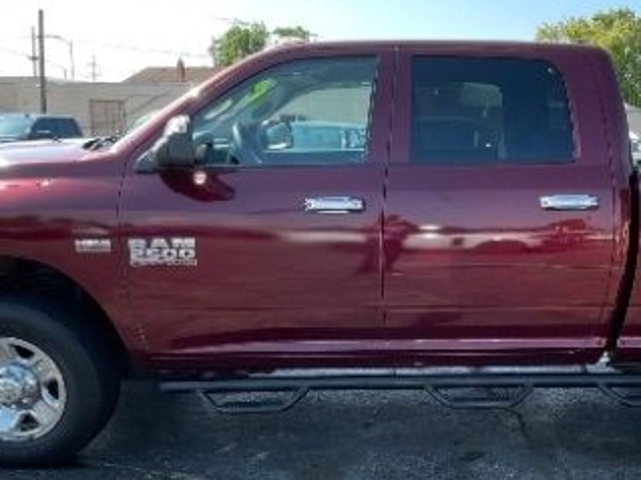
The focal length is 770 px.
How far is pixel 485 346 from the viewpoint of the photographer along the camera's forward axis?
3.67m

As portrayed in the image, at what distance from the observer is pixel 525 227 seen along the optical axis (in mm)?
3427

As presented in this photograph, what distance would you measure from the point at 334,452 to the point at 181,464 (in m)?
0.76

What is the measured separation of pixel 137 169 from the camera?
366cm

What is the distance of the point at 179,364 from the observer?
3.85 meters

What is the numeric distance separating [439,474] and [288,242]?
4.36 feet

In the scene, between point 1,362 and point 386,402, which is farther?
point 386,402

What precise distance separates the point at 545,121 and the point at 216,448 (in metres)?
2.36

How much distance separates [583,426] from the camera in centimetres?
414

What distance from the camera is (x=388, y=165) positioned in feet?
11.7

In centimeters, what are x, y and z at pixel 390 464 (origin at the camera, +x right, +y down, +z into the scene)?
(35, 112, 377)

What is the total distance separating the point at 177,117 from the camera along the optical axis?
145 inches

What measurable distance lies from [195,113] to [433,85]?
1.09 meters

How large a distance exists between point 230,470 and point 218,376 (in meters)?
0.47

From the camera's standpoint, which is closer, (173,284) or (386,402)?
(173,284)

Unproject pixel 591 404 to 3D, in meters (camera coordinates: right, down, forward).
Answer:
(1.65, 1.00, 4.49)

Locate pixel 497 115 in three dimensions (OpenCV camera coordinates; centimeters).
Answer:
(84, -59, 363)

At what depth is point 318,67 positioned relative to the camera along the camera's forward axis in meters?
3.76

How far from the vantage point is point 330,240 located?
3530 millimetres

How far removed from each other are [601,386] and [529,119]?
4.33 ft

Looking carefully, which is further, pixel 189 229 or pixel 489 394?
pixel 489 394
